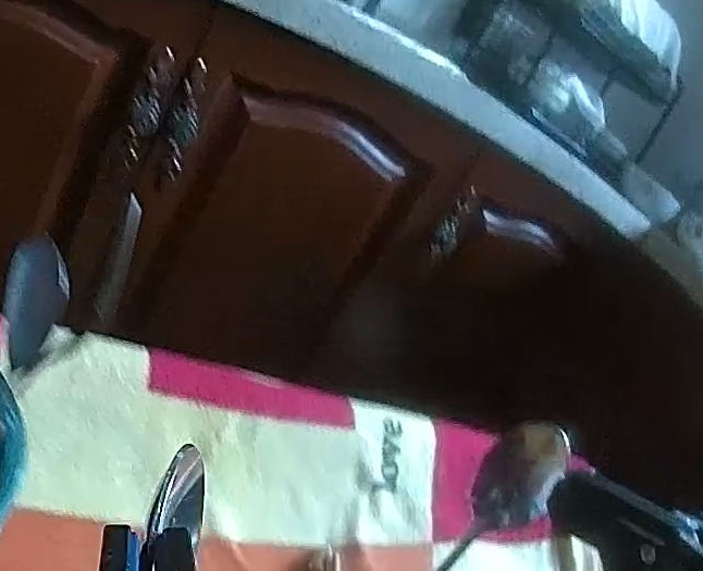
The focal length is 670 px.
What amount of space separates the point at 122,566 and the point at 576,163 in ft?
3.157

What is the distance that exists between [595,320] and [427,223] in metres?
0.388

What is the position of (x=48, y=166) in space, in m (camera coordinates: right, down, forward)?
(-0.333, -0.143, 0.697)

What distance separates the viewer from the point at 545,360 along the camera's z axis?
1.176 metres

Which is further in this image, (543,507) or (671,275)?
(671,275)

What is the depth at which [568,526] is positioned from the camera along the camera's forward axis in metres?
0.199

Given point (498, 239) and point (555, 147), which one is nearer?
point (555, 147)

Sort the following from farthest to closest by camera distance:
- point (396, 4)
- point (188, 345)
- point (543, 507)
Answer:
1. point (396, 4)
2. point (188, 345)
3. point (543, 507)

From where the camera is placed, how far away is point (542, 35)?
126.6 centimetres

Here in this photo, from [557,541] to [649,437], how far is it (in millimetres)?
462

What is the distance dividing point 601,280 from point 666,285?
0.432 feet

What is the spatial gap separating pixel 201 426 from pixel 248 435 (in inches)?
1.36

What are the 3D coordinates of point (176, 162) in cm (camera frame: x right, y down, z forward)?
(-19.6, -14.6, 75.5)

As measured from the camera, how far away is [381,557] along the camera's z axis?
455 mm

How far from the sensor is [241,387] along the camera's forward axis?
0.437m

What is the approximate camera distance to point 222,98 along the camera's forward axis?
0.733 meters

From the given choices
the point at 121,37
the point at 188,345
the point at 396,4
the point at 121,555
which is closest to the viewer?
the point at 121,555

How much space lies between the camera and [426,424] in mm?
535

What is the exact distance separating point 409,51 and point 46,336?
64.4 cm

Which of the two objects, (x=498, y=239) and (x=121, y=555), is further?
(x=498, y=239)

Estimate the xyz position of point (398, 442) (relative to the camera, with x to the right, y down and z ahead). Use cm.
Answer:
(3.9, 11.8, 50.9)

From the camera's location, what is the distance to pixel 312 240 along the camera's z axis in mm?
889

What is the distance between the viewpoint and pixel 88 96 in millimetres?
673
